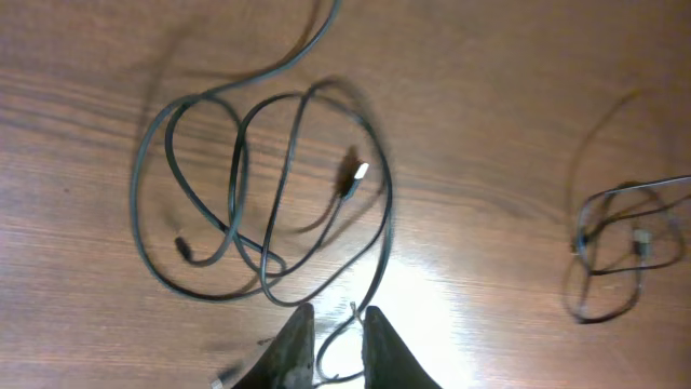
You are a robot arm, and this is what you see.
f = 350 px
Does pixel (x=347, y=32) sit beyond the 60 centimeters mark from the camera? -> no
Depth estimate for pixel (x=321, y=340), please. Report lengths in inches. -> 12.4 inches, roughly.
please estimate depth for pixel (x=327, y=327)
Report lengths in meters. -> Looks like 0.314 meters.
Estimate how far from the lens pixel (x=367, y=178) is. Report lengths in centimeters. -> 29.4 centimeters or so.
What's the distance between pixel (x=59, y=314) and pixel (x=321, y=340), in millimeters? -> Straight line: 204 millimeters.
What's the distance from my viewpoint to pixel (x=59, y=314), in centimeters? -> It's 25.8 centimeters away.
